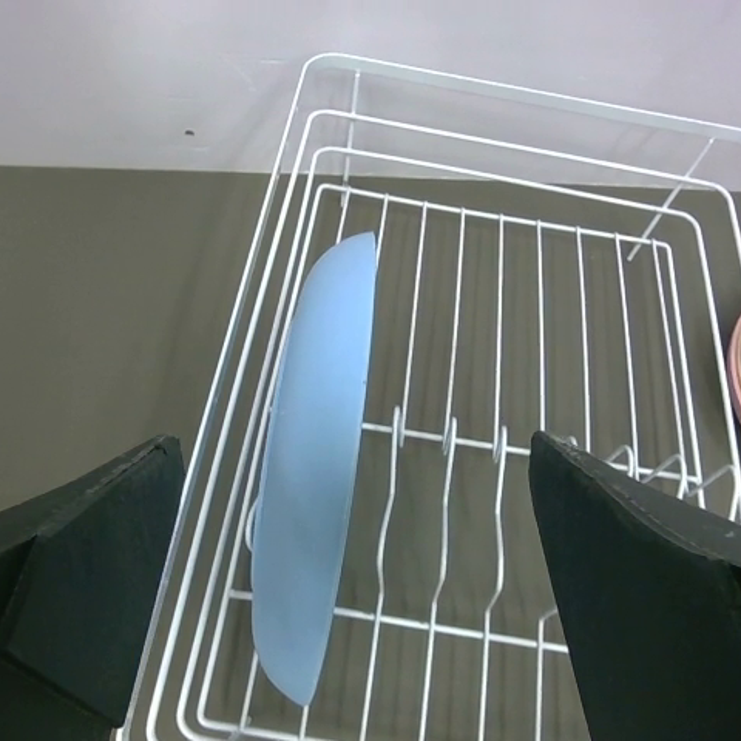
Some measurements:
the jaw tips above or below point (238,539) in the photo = above
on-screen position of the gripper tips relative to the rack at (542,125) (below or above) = below
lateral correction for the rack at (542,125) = right
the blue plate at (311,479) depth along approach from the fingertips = 0.5 inches
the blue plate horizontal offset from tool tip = 0.5 inches to the left
